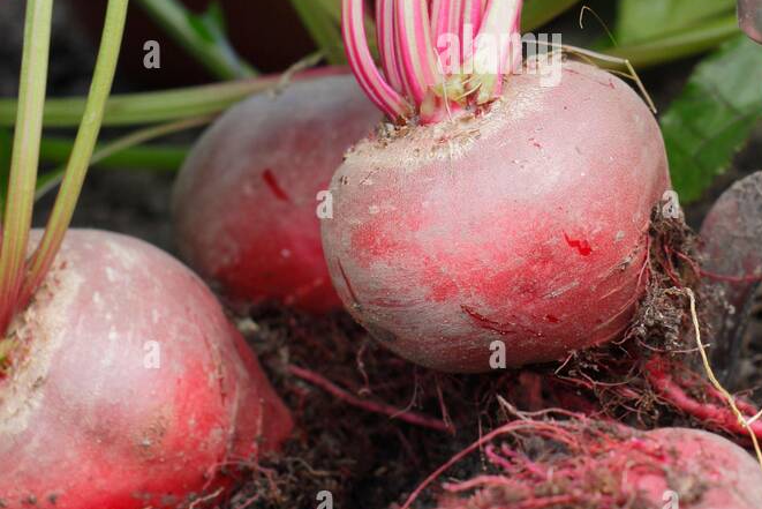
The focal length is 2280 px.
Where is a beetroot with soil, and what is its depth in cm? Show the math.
Location: (270, 192)
Edge pixels: (228, 294), (315, 73)
Size in the image = sqrt((315 - 228)^2 + (294 - 73)^2) = 238 px
Actual size ≈ 6.0 cm
Distance from the camera = focal length * actual size / size in the image = 2280 * 6.0 / 238 = 57.5 cm
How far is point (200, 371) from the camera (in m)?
0.51
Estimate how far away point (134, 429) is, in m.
0.49
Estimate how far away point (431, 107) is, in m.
0.49
